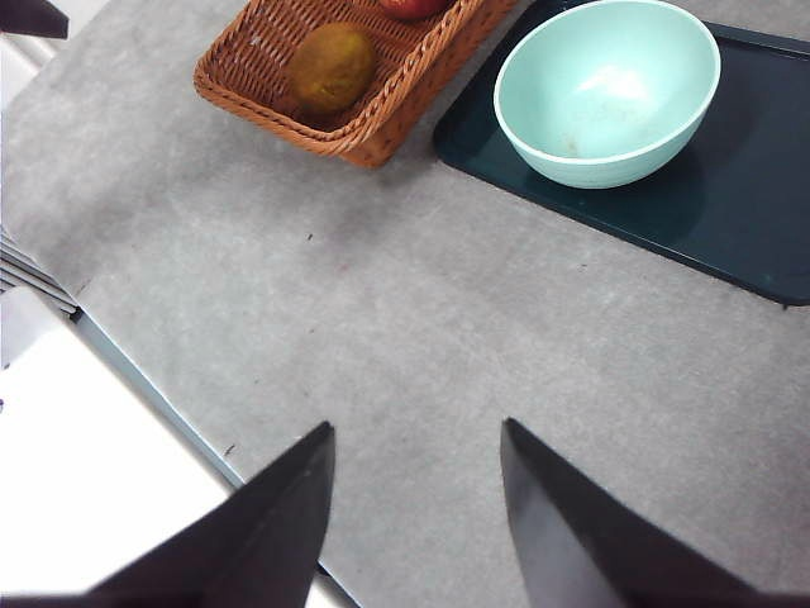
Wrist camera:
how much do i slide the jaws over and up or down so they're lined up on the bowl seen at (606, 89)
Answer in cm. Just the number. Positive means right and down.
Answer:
(12.4, -6.6)
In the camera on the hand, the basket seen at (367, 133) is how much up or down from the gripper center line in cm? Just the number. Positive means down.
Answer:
-4.1
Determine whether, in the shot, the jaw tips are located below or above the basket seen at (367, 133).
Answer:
below
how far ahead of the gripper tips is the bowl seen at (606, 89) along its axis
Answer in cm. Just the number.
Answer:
29.3
